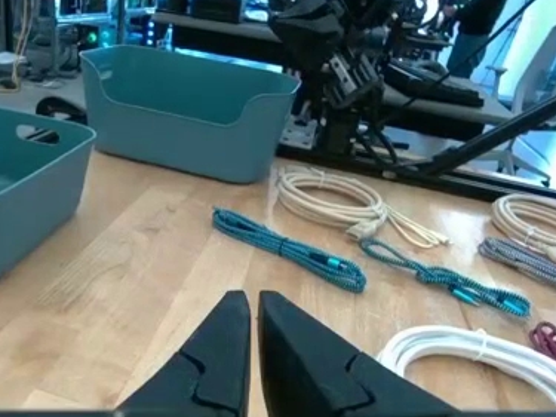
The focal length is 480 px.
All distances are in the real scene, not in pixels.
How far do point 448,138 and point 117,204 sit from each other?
2.819 ft

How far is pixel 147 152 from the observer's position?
59.9cm

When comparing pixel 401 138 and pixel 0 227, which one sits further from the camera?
pixel 401 138

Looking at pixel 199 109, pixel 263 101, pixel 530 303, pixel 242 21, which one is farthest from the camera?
pixel 242 21

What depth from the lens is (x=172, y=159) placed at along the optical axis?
598 millimetres

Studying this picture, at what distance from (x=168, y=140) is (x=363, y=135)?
0.999ft

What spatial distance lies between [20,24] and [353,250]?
4.166m

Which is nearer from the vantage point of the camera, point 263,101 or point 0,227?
point 0,227

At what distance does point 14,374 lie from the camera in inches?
10.19

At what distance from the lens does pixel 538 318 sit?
1.452 feet

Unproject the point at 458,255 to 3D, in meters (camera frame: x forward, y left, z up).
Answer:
(0.522, -0.182, -0.049)

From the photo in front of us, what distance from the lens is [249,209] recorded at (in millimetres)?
527

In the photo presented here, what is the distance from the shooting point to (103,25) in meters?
4.040

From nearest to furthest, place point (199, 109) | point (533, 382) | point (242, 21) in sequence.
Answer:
point (533, 382)
point (199, 109)
point (242, 21)

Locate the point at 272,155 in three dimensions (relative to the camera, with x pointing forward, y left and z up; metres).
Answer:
(0.605, 0.010, 0.066)

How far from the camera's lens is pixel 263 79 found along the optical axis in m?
0.726

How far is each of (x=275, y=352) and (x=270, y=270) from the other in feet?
1.107

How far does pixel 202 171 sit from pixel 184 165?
24mm

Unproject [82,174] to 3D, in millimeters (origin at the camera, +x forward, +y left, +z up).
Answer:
(423, 181, 32)

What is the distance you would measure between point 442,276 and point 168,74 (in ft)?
1.612

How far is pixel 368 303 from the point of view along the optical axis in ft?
1.339

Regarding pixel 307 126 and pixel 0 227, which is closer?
pixel 0 227

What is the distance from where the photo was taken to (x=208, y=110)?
0.741m
